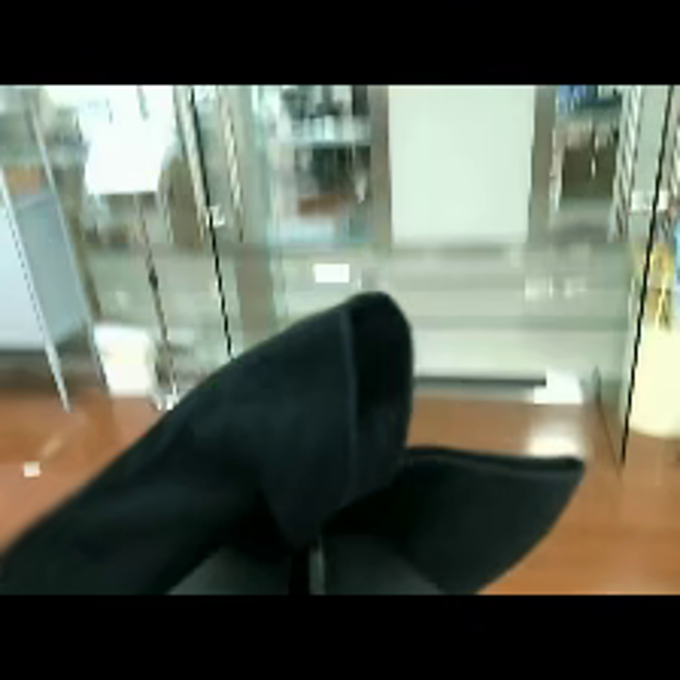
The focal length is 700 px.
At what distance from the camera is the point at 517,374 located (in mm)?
2356

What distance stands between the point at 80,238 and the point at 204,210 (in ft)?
1.569

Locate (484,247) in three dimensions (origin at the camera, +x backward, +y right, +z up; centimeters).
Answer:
(-218.0, 59.2, 40.9)

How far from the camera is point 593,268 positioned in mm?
2135

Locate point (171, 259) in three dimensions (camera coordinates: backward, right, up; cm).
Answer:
(-237.9, -42.3, 40.5)

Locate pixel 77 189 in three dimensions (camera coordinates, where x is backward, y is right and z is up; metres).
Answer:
(-2.332, -0.729, 0.630)

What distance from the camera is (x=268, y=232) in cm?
227.6

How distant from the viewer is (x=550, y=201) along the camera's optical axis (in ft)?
6.801

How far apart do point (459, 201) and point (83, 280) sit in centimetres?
133.3

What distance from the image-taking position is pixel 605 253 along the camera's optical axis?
2105 millimetres

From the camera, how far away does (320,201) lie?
219.9cm

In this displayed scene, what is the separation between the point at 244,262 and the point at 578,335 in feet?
3.664

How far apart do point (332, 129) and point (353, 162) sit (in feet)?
0.383

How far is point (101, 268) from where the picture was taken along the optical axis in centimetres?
246.3

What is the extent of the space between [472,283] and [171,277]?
1013 millimetres

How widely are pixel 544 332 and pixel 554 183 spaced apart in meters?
0.481

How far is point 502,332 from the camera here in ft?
7.562

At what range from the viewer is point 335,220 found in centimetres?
222.0
